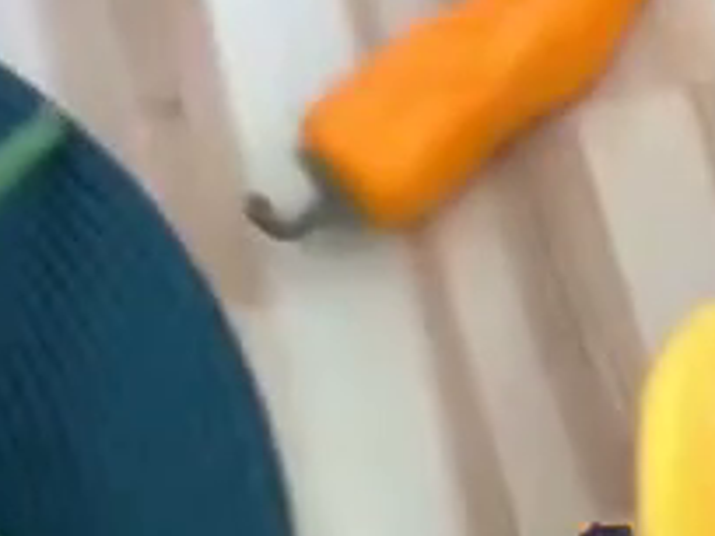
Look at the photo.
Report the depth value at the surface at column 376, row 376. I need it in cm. 29.0
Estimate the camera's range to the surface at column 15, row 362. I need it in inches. 11.7
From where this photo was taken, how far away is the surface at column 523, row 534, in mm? 271
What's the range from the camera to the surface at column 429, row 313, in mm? 295
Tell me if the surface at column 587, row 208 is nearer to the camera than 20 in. Yes
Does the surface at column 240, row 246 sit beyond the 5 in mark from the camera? Yes
